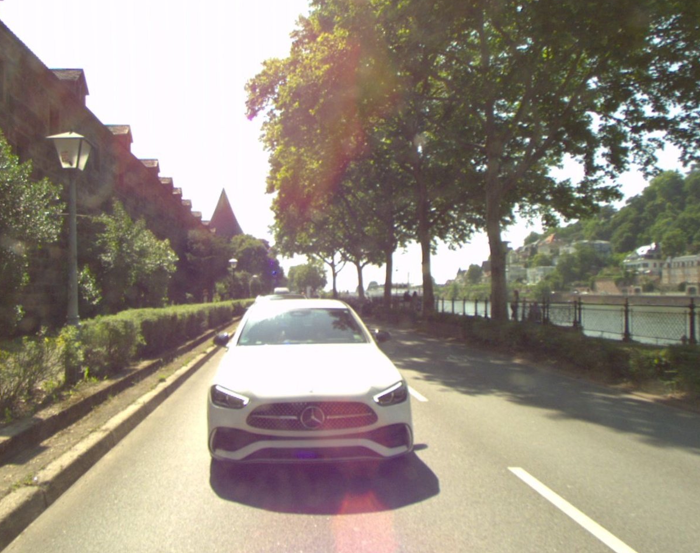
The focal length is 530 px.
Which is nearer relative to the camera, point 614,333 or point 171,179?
point 614,333

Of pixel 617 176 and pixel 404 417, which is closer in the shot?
pixel 404 417

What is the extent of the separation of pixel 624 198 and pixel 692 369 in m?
21.8

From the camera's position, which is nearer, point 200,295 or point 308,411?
point 308,411

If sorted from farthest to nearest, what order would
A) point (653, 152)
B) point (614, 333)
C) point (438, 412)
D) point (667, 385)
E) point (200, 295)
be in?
point (200, 295) → point (653, 152) → point (614, 333) → point (667, 385) → point (438, 412)

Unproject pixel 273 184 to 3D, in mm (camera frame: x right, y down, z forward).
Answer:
(-6263, -7120, 41333)

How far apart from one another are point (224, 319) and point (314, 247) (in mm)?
51659

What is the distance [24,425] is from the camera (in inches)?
191

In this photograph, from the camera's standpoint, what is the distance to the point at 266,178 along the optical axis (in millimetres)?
44517

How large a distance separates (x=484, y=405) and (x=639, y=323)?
10.3 metres

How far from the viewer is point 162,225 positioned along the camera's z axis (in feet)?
115

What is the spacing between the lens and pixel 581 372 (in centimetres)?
1097

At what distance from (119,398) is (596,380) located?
27.8ft

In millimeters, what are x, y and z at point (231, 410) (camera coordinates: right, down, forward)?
(-998, 1101, 4230)

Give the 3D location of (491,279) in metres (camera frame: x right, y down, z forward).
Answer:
(5.06, 0.15, 20.72)

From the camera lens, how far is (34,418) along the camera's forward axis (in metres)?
5.29

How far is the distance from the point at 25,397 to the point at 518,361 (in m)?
11.2

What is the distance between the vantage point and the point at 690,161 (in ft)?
67.9

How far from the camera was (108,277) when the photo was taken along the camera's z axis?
19.0m

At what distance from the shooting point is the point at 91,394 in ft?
21.4

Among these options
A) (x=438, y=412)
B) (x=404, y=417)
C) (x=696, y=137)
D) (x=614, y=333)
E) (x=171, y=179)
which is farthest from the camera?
(x=171, y=179)

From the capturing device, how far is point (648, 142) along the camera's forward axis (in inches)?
845

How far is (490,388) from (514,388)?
0.44m
